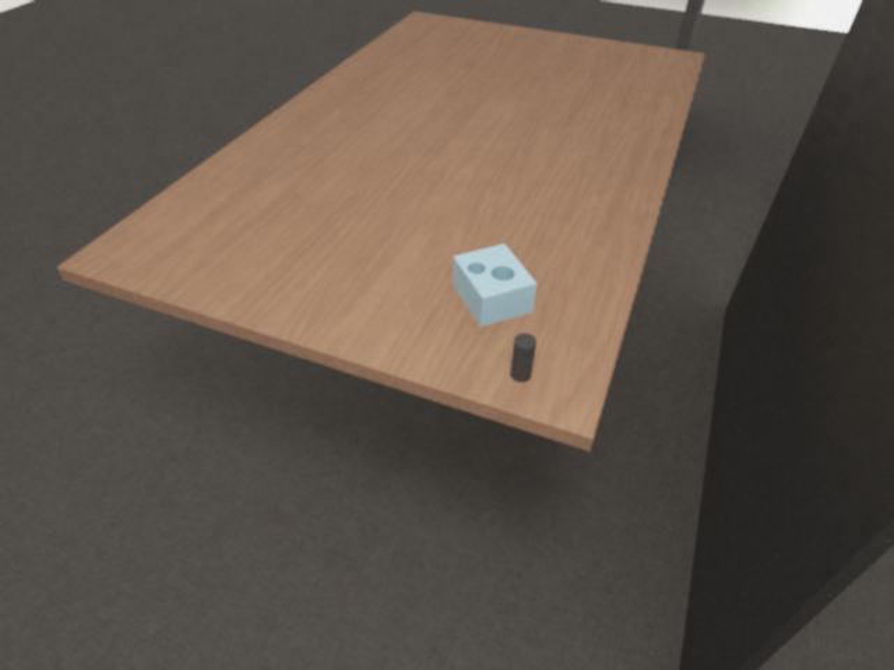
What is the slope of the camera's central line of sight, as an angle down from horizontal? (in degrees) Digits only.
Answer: 44
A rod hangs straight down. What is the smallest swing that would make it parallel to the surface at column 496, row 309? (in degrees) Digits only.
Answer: 0
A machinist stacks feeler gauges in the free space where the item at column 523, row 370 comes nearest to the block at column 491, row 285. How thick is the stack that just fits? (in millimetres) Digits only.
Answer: 90
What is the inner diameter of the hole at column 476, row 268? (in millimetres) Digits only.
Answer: 27
